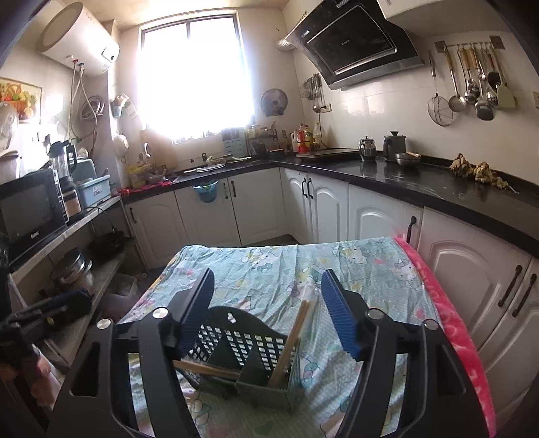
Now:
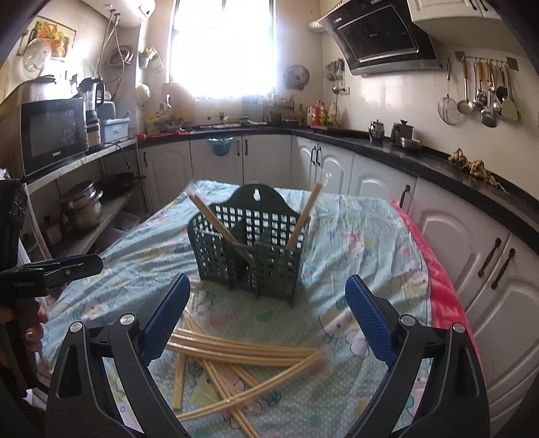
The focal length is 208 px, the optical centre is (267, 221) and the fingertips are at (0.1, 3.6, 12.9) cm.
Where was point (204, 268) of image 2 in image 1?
[196, 382]
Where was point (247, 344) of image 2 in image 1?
out of view
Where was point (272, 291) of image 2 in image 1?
[268, 403]
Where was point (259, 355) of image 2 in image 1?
out of view
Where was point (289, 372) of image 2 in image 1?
out of view
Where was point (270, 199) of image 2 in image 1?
[246, 322]
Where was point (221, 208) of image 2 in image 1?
[198, 325]
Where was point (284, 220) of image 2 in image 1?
[269, 340]
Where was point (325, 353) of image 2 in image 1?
out of view
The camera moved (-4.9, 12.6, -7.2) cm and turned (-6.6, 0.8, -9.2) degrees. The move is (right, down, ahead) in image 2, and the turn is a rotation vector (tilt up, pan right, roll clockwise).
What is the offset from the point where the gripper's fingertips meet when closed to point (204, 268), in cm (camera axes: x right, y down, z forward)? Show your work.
Match in image 1: (196, 382)
Lens distortion: too large to triangulate
Depth ≈ 33.7 cm
Right of the camera ≈ -10.7 cm
Down from the camera ≈ 8.0 cm
Offset = (right, down, depth) − fingertips = (-10.7, 8.0, 33.7) − (0.1, 3.6, 12.9) = (-10.8, 4.4, 20.8) cm
Between the fingers? no
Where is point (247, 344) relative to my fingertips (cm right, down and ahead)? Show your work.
Match in image 1: out of view, so can't triangulate
Depth ≈ 23.1 cm
Right of the camera ≈ -2.6 cm
Down from the camera ≈ 15.8 cm
Offset = (right, down, depth) − fingertips = (-2.6, 15.8, 23.1) − (0.1, 3.6, 12.9) = (-2.7, 12.2, 10.2) cm
Between the fingers? no
